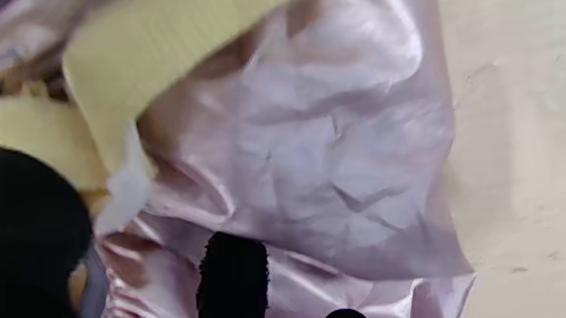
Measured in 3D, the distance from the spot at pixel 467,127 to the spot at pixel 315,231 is 0.072 m.
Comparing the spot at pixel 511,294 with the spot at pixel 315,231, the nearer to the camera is the spot at pixel 315,231.
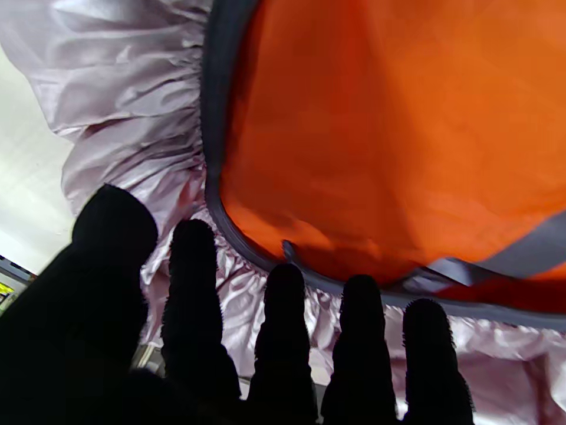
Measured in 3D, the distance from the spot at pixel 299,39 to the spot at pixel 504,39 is 0.059 m.
